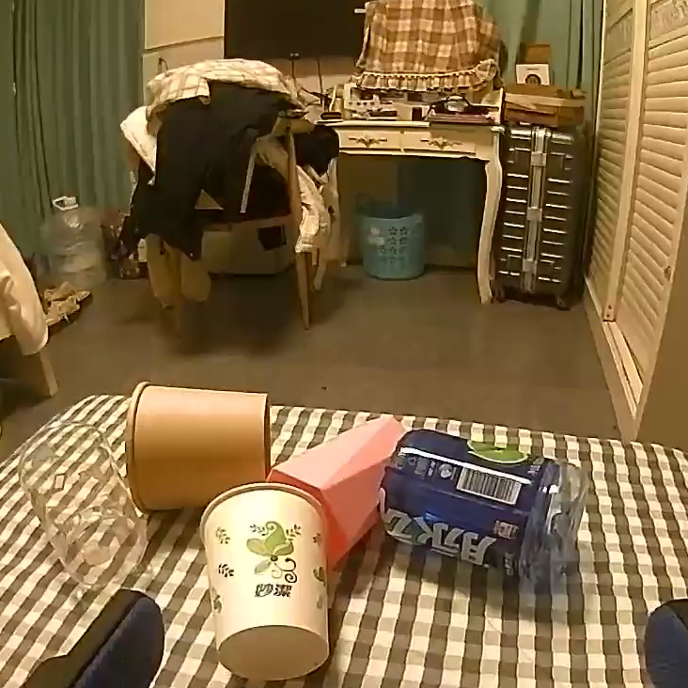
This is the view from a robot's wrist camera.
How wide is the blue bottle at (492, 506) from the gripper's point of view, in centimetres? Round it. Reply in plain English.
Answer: To fit around the blue bottle at (492, 506), the fingers should spread 7 centimetres.
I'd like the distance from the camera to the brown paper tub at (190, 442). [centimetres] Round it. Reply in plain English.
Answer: The distance between the lens and the brown paper tub at (190, 442) is 33 centimetres.
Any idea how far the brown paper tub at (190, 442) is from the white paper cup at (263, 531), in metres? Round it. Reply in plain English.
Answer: A straight line from the brown paper tub at (190, 442) to the white paper cup at (263, 531) would be 0.10 metres long.
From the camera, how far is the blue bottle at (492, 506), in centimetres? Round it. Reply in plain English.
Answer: Along the camera's viewing axis, the blue bottle at (492, 506) is 30 centimetres out.
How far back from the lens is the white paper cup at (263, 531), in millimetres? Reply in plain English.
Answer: Measured from the camera, the white paper cup at (263, 531) is 267 millimetres away.
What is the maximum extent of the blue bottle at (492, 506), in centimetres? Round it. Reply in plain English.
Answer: The real-world length of the blue bottle at (492, 506) comes to approximately 11 centimetres.
